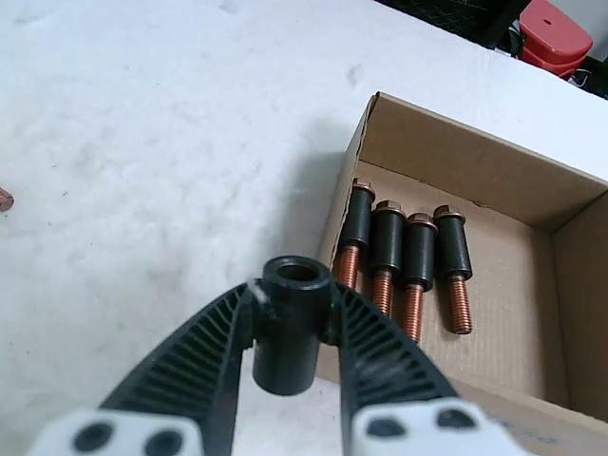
Tell me how far it is between the spot at pixel [46, 213] and the spot at pixel [370, 29]. Measure in millimeters. A rough figure will do. Tell me briefly.
=> Estimated: 287 millimetres.
Tell me how far it is between the sleeve at pixel [290, 347] and the spot at pixel [414, 66]. Measure in millimeters. A rough figure will do. Tell me briefly.
=> Estimated: 293 millimetres.
Tell me how far it is between the spot at pixel [279, 281] and the spot at pixel [103, 303]. Measure in millimeters. A rough figure will do. Tell me briefly.
=> Estimated: 109 millimetres.
